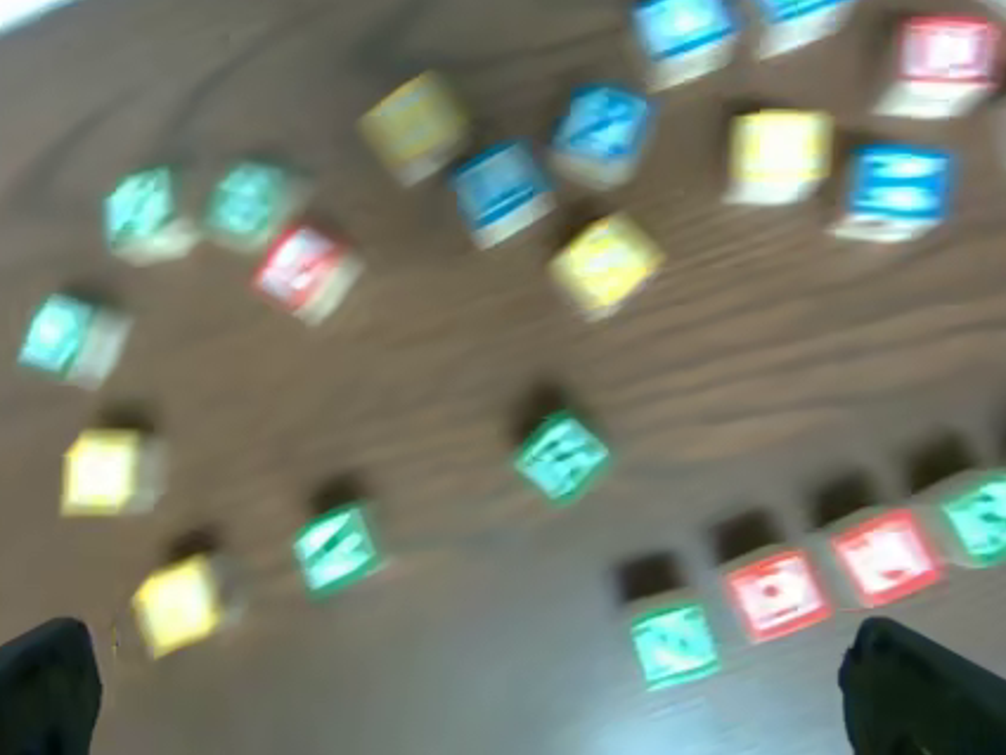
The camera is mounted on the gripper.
Width-wise, the red-framed cube at <775, 590> comes in at 3.4 cm.
The depth at the red-framed cube at <775, 590> is 30.8 cm.
A string stretched from the red-framed cube at <775, 590> to the yellow-faced cube at <607, 261> would measure 15.2 cm.
